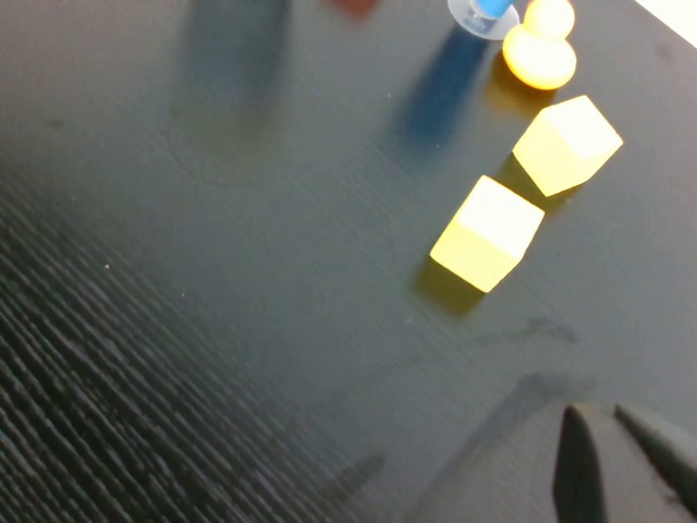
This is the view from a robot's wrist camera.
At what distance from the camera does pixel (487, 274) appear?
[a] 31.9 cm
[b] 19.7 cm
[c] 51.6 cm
a
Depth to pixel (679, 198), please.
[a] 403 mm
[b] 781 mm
a
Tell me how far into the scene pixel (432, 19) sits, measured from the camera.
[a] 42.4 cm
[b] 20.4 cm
a
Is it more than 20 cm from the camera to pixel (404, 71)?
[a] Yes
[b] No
a
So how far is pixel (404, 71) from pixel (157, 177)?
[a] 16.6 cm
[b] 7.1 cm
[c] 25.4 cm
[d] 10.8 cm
a
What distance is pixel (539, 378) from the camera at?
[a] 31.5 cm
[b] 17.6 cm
a
